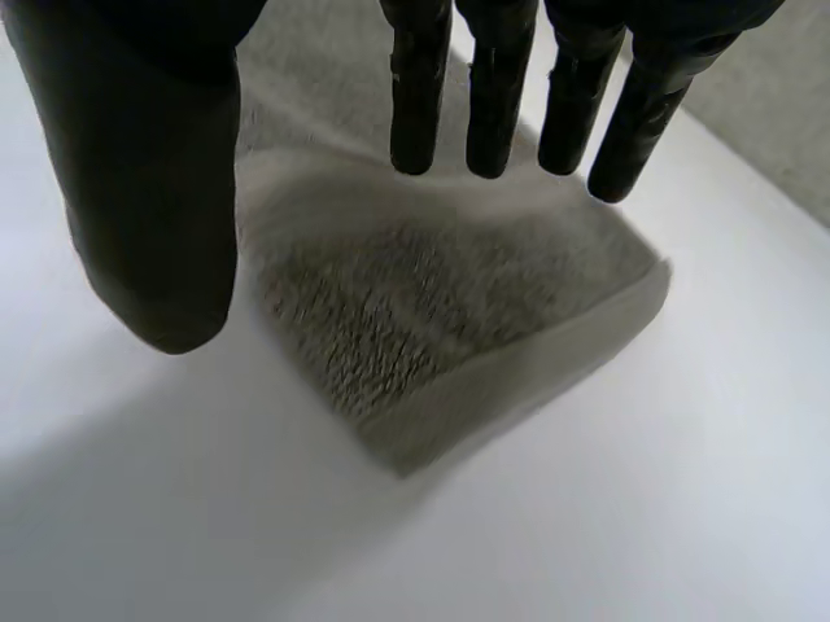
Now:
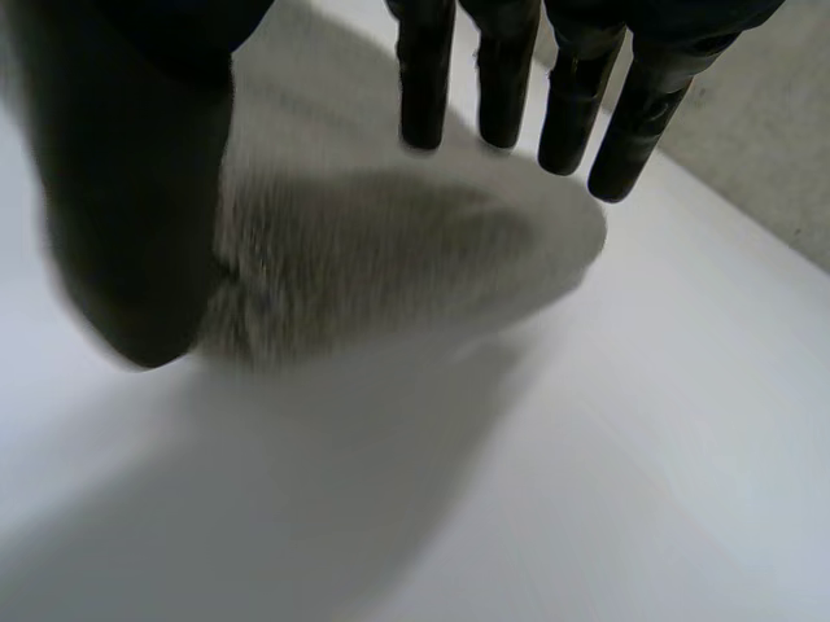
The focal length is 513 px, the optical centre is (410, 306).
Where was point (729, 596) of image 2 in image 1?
[646, 514]
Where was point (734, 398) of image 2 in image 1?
[686, 328]
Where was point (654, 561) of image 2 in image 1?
[572, 477]
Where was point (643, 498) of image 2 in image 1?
[570, 416]
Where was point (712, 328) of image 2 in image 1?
[674, 259]
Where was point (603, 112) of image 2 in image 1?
hidden
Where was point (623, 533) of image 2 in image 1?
[542, 448]
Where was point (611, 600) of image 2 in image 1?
[520, 510]
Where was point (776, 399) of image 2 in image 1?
[730, 333]
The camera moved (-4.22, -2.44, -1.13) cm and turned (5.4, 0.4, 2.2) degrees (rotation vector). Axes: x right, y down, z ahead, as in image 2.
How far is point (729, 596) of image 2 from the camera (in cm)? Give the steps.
In image 1: (646, 514)
Lens distortion: small
Without the rotation = (646, 514) rotated by (-5.4, -0.4, -2.2) degrees = (661, 562)
Parallax in x = 661 - 729 = -68 px
Pixels from centre = 661 - 410 = 251 px
Depth = (focal length · move right - pixels from centre · move ahead) / parallax = (513 · (-4.22) - 251 · (-1.13)) / (-68) = (-2164.86 - (-283.63)) / (-68) = -1881.23 / (-68) = 27.7 cm
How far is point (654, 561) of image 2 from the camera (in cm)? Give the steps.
In image 1: (572, 477)
Lens distortion: small
Without the rotation = (572, 477) rotated by (-5.4, -0.4, -2.2) degrees = (582, 526)
Parallax in x = 582 - 654 = -72 px
Pixels from centre = 582 - 410 = 172 px
Depth = (focal length · move right - pixels from centre · move ahead) / parallax = (513 · (-4.22) - 172 · (-1.13)) / (-72) = (-2164.86 - (-194.36)) / (-72) = -1970.5 / (-72) = 27.4 cm
